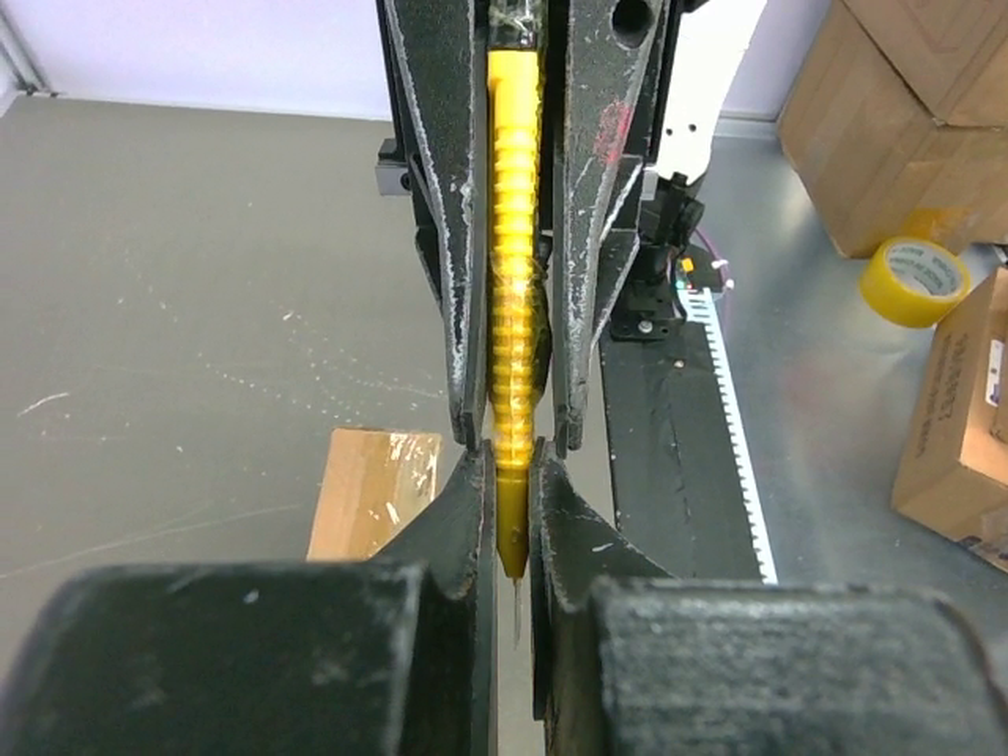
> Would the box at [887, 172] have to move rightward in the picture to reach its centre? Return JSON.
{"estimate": "no"}
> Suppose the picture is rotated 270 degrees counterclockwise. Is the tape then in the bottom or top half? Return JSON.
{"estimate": "bottom"}
